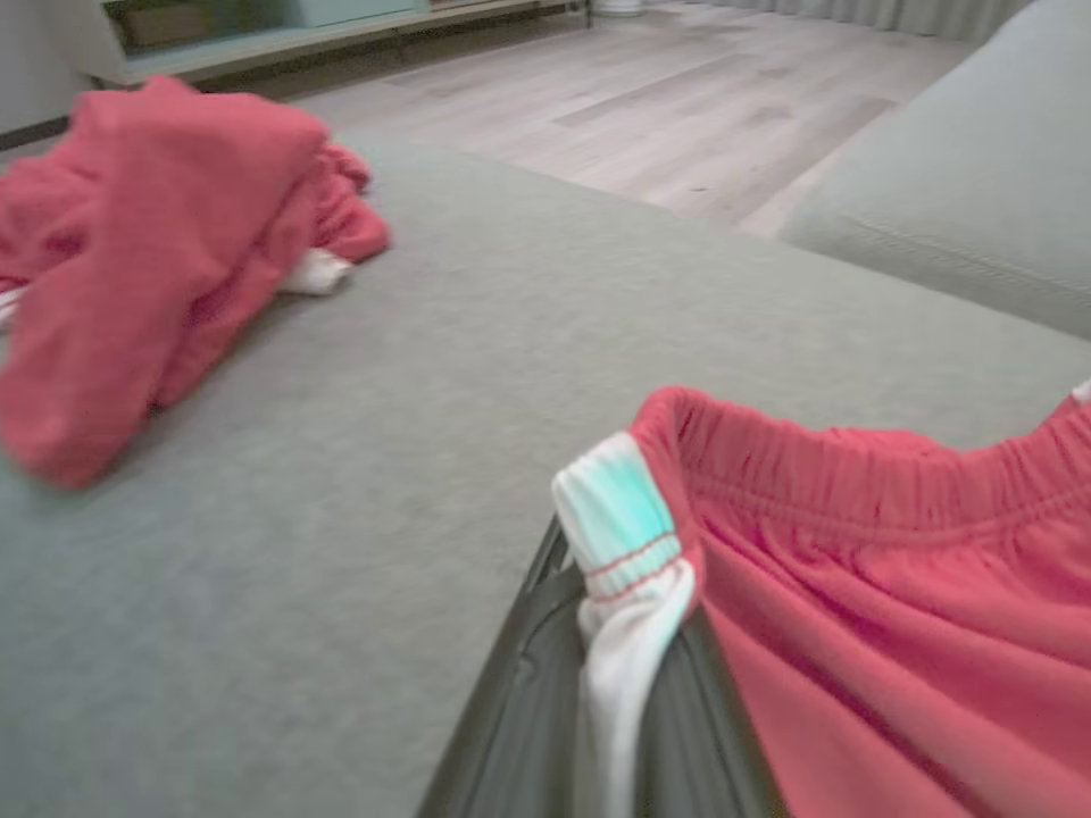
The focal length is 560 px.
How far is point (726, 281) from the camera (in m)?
0.244
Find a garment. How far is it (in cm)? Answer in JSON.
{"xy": [152, 225], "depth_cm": 16.4}
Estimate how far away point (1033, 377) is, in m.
0.196
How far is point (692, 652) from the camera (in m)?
0.070
